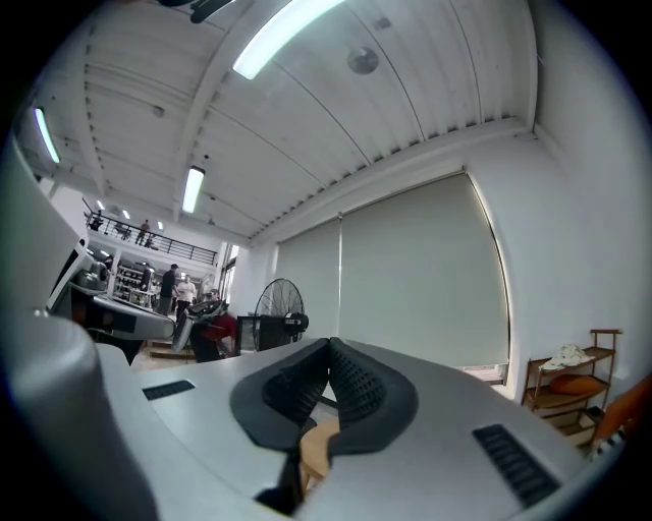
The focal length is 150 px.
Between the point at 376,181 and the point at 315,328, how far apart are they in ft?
8.104

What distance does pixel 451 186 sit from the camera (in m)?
1.509

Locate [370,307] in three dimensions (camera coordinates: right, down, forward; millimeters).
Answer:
(555, 611, 1878)

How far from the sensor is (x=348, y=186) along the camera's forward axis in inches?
88.15

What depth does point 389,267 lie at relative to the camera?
184.9 cm

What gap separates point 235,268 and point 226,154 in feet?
13.833

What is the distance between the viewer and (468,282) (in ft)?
4.014

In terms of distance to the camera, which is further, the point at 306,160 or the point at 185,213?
the point at 185,213

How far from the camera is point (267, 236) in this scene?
3.800 m

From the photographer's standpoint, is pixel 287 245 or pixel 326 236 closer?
pixel 326 236

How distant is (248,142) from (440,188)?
8.516ft

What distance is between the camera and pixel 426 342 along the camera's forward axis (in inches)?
52.60

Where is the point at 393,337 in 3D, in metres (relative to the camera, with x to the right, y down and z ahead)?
(0.768, 0.889, 1.580)

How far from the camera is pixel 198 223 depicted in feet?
10.490

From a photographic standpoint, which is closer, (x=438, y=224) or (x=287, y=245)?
(x=438, y=224)

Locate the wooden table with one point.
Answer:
[317, 445]

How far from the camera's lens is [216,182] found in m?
2.239

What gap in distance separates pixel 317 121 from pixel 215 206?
2.748 metres
